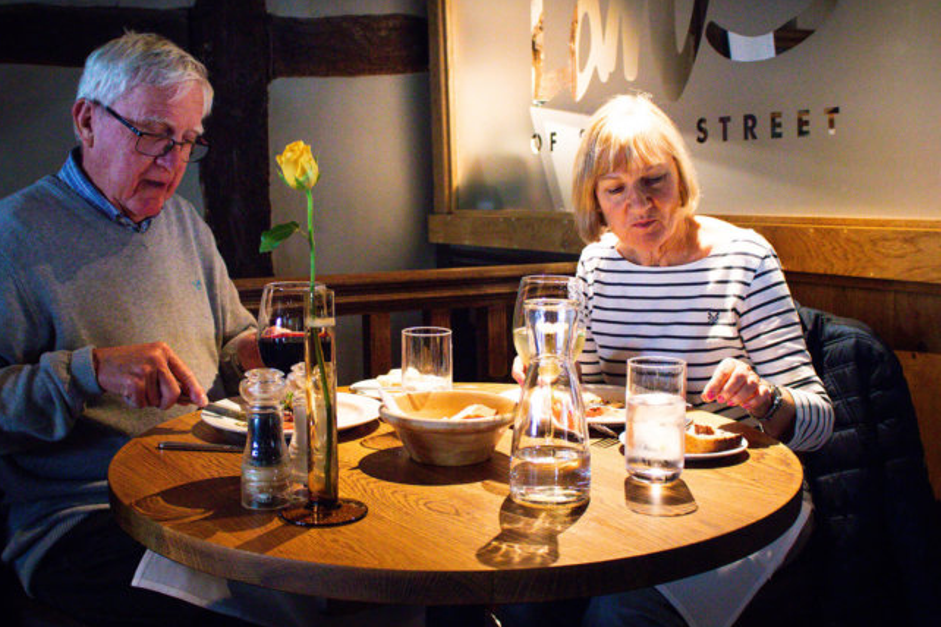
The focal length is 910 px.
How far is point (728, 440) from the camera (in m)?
1.290
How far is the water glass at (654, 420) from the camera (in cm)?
121.5
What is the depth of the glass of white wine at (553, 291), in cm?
154.3
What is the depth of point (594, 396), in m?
1.595
